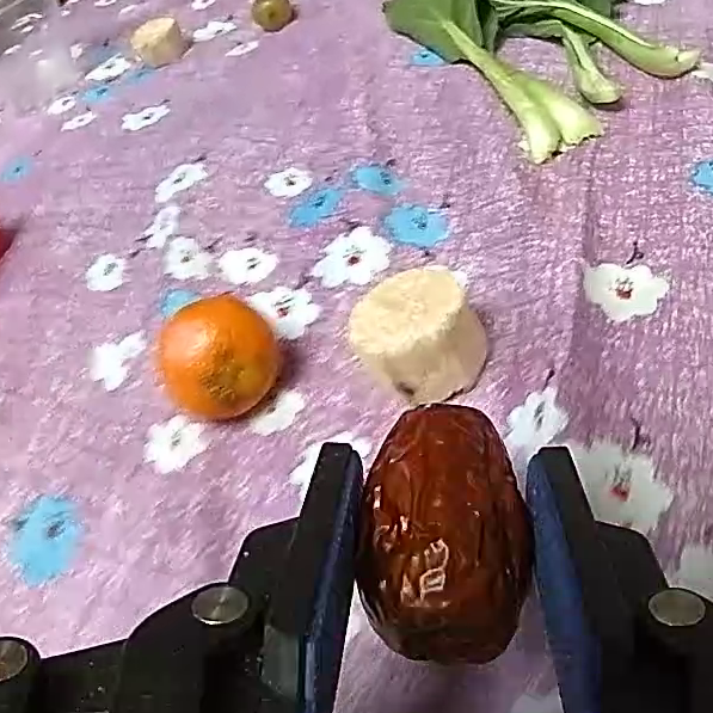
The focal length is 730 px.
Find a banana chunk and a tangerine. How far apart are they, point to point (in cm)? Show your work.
Banana chunk: pixel (418, 348), depth ≈ 17.2 cm
Tangerine: pixel (217, 354), depth ≈ 18.1 cm
Difference in the image plane ≈ 5.2 cm
Depth difference = 18.1 - 17.2 = 0.9 cm
Straight-line distance = √(difference in the image plane² + depth difference²) = √(5.2² + 0.9²) = 5.3 cm
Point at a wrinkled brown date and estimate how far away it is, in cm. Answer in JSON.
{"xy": [441, 532], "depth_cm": 10.1}
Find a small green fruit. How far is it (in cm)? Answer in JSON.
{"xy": [272, 8], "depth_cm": 39.6}
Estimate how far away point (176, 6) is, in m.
0.48
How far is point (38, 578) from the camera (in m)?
0.16
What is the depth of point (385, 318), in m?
0.18
